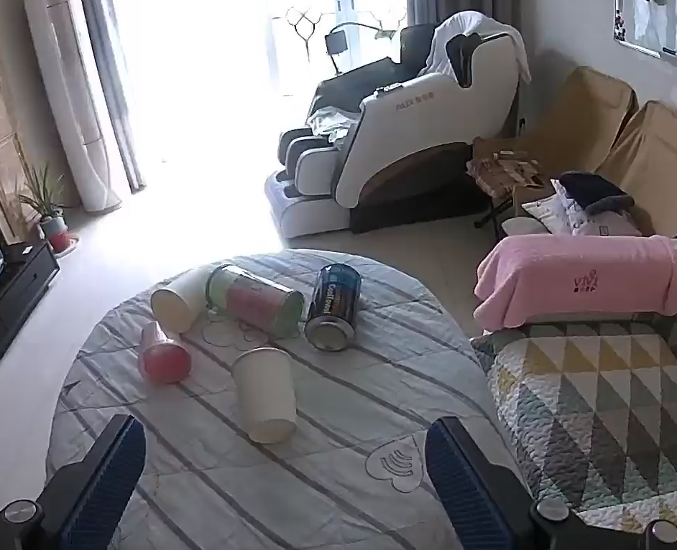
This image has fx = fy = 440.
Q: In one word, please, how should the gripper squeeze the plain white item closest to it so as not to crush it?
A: Gently
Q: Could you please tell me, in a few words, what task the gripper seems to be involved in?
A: Picking up or tidying drinkware
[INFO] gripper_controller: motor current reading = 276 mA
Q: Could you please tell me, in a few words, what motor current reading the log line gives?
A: 276 mA
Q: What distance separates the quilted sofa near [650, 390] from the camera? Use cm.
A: 87 cm
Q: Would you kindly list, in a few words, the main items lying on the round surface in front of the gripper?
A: Two white cups, a pink cup, a pink-and-green cup, a dark can
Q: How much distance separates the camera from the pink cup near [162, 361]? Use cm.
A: 51 cm
